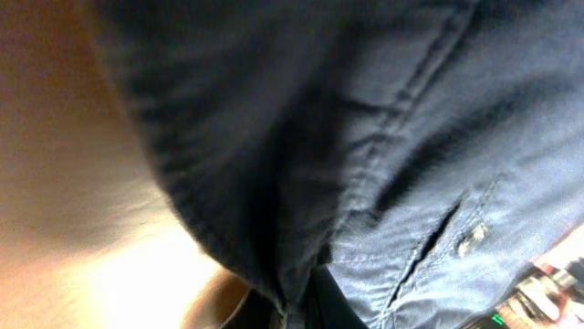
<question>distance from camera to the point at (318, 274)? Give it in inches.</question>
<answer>about 3.0 in</answer>
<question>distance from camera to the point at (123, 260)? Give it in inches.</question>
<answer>about 2.5 in</answer>
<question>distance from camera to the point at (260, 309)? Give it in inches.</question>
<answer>about 2.4 in</answer>
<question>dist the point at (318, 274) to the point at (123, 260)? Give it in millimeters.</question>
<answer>about 46 mm</answer>
